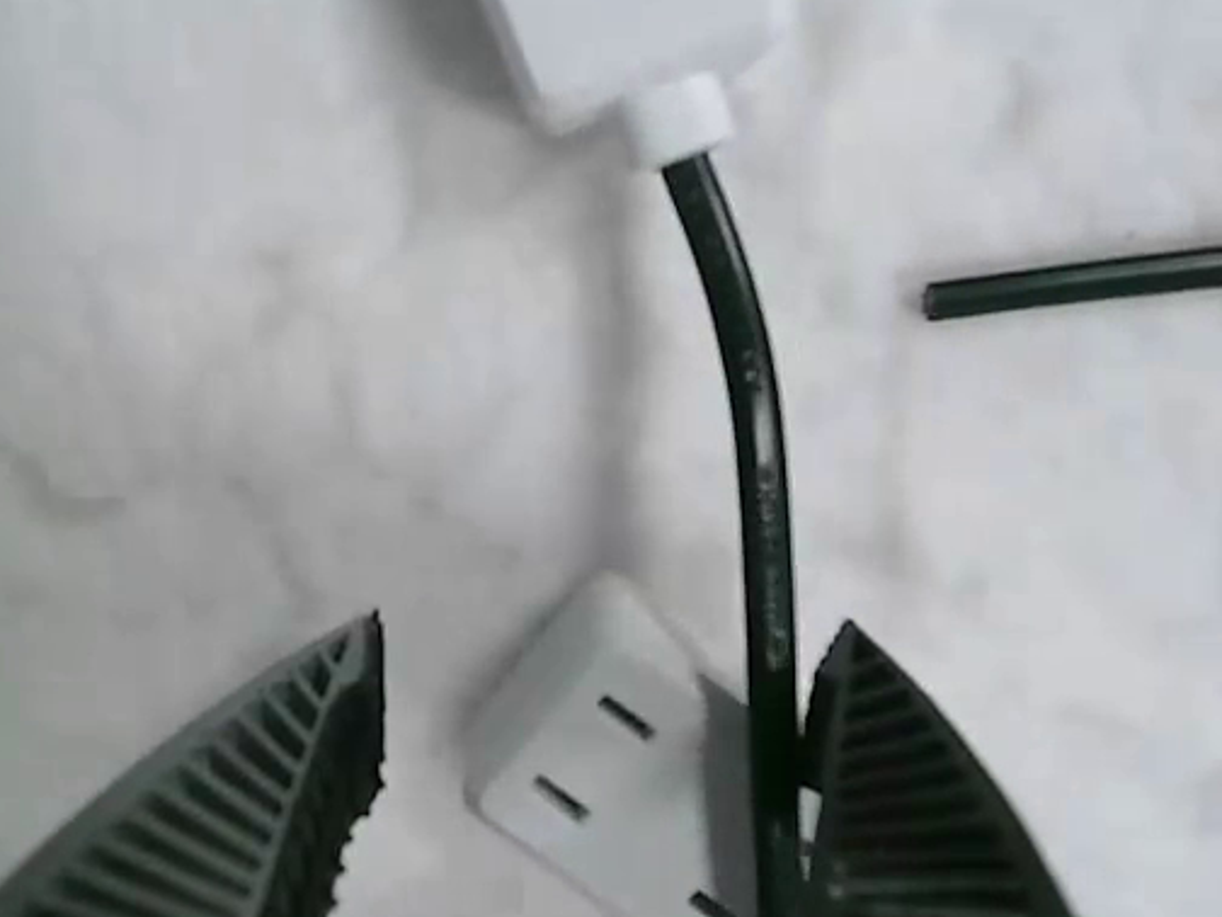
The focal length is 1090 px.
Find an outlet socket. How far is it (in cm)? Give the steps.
Location: (604, 777)
Opposite edges: (582, 891), (731, 697)
Apparent span = √((731 − 582)² + (891 − 697)²) = 245 px
Real span ≈ 3.2 cm
Depth = focal length × real span ÷ apparent span = 1090 × 3.2 ÷ 245 = 14.2 cm
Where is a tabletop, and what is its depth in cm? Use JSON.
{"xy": [37, 231], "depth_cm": 14.3}
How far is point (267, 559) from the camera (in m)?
0.146
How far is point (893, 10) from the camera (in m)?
0.127
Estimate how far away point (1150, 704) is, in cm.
13.6
